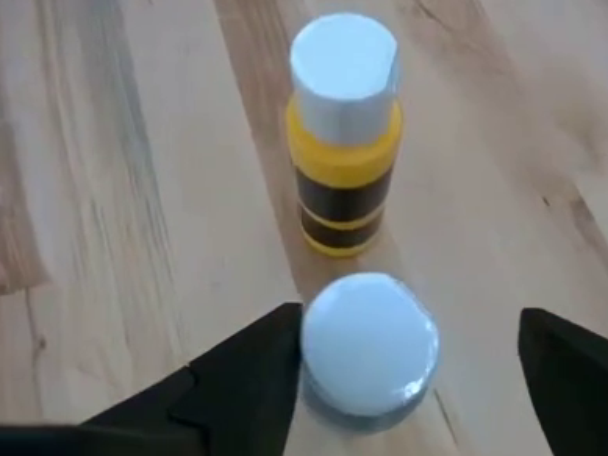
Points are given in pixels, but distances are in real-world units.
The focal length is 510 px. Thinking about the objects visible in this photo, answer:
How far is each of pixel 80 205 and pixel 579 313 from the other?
210 mm

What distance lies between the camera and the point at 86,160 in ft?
0.760

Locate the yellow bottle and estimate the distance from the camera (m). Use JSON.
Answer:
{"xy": [341, 150], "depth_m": 0.138}

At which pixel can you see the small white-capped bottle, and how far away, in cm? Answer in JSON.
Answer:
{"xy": [366, 344], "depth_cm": 9.4}

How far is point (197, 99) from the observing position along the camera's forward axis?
0.242 meters

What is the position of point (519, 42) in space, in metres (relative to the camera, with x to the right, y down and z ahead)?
(0.109, -0.094, 0.246)

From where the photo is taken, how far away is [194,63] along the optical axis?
250 millimetres

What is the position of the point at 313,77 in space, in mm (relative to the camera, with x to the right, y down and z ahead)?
(2, -35, 121)

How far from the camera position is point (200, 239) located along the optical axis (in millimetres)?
214

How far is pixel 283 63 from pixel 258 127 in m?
0.038

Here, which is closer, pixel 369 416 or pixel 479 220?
pixel 369 416

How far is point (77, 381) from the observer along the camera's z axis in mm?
195

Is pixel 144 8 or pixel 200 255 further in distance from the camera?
pixel 144 8

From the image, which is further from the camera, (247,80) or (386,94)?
(247,80)

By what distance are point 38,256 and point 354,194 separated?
136 millimetres

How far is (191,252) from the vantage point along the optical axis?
0.697ft

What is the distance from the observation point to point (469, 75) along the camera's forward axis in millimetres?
240

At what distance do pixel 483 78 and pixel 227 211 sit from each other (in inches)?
5.39

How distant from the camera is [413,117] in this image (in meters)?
0.232
